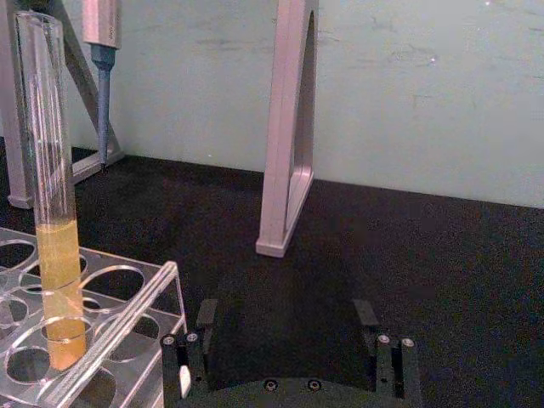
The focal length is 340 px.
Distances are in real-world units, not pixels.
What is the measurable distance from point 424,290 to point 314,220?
12.7 centimetres

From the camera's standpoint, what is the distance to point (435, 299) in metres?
0.261

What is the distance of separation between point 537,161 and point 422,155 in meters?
0.122

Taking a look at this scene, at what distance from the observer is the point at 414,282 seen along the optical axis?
0.278 m

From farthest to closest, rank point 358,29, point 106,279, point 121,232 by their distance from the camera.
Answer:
point 358,29, point 121,232, point 106,279

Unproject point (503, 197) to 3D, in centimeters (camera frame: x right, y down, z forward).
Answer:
(28.2, -0.8, 40.0)

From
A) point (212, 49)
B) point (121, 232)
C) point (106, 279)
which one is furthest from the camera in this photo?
point (212, 49)

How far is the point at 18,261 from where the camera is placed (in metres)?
0.282

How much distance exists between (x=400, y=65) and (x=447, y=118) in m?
0.080

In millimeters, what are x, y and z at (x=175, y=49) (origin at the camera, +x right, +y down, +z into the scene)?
(-119, -195, 420)

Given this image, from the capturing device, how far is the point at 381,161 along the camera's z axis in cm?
41.8

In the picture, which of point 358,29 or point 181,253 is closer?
point 181,253

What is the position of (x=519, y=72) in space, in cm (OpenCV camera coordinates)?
(25.6, -13.5, 34.0)

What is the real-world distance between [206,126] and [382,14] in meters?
0.250

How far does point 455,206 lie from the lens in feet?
1.286

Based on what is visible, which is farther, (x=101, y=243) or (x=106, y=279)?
(x=101, y=243)

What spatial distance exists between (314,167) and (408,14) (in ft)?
0.646

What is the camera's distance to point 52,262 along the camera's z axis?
17.0 centimetres

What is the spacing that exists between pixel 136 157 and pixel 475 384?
0.472 m

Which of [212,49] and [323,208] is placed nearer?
[323,208]

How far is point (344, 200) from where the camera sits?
0.397m

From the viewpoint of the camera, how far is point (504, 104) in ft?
1.167

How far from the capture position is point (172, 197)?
39.1cm
